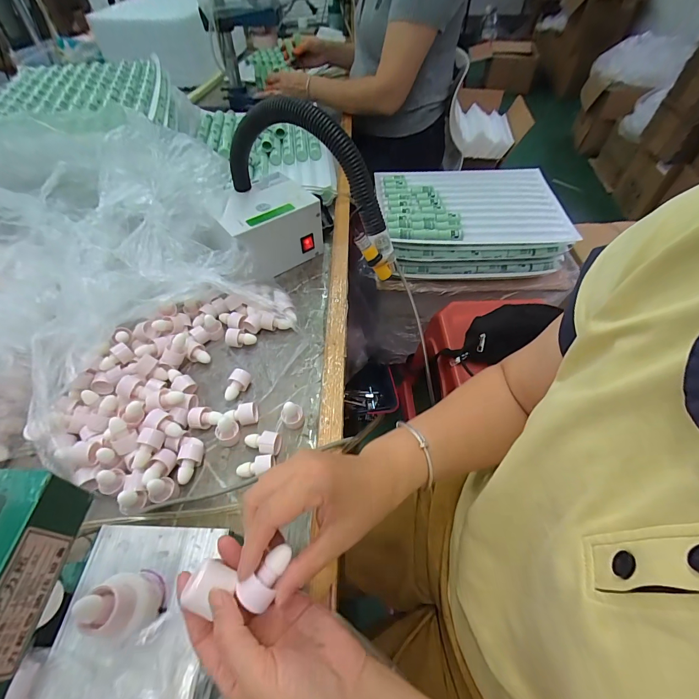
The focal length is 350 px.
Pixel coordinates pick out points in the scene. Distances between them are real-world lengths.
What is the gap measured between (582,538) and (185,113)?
108.3cm

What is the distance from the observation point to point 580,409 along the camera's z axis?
21.0 cm

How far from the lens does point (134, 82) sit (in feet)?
2.428

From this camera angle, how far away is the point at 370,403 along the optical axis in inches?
47.76

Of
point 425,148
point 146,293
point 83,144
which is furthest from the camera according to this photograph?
point 425,148

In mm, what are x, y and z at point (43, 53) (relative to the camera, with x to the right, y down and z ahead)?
(-891, -860, 1025)

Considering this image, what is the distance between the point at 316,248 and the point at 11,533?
1.823 ft

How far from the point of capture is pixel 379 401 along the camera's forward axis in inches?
47.33

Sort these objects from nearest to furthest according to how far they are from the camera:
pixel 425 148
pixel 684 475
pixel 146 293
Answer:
pixel 684 475 → pixel 146 293 → pixel 425 148

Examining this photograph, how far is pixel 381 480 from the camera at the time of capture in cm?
27.2

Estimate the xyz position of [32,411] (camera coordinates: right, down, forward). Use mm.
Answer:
(-359, 71, 399)

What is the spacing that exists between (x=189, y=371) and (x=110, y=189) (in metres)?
0.308

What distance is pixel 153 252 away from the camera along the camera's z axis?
0.496m

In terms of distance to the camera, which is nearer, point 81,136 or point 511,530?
point 511,530

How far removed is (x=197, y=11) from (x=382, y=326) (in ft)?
2.997

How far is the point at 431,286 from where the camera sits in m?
0.890

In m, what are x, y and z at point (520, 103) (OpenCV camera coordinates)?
(0.871, -1.251, 1.790)

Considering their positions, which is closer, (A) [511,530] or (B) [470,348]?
(A) [511,530]

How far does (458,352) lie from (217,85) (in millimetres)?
1101

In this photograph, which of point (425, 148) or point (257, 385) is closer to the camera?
point (257, 385)

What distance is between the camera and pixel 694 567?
0.464 feet

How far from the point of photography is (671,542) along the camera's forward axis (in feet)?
0.508

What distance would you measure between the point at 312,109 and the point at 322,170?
1.319 feet
